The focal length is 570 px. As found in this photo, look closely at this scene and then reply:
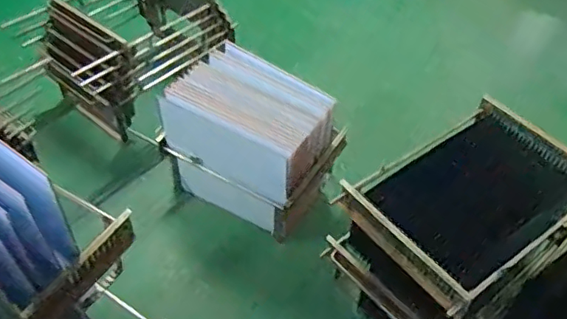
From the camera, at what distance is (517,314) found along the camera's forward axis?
4.921ft

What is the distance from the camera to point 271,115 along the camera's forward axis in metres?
1.718

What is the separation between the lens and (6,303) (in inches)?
60.84

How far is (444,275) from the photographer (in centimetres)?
134.0

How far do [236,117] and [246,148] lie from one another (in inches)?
4.01

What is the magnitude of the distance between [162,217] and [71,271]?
0.896 meters

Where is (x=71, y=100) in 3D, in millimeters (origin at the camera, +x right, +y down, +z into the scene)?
(-823, -231, 2223)

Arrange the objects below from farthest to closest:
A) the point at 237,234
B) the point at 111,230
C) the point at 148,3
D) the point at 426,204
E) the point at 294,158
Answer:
the point at 148,3, the point at 237,234, the point at 294,158, the point at 426,204, the point at 111,230

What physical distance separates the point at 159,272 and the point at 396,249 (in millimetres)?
815

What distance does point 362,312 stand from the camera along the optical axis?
171.0 cm

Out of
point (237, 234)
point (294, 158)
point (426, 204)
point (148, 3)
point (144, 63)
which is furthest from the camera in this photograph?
point (148, 3)

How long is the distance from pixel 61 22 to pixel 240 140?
3.161ft

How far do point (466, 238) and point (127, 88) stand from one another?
4.248ft

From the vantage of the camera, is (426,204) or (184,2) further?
(184,2)

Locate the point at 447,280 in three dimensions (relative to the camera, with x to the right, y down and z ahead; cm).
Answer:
(38.2, 28.4, 133.3)

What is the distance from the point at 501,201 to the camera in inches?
59.14

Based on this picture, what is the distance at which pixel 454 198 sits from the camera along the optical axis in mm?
1491

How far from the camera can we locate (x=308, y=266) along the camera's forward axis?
5.973 ft

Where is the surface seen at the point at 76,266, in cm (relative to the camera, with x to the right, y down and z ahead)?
(-38.2, 19.8, 105.4)

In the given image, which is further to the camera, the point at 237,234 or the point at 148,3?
the point at 148,3

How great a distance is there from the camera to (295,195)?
181.8cm

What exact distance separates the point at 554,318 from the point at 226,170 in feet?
3.327

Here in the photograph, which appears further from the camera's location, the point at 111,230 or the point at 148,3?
the point at 148,3
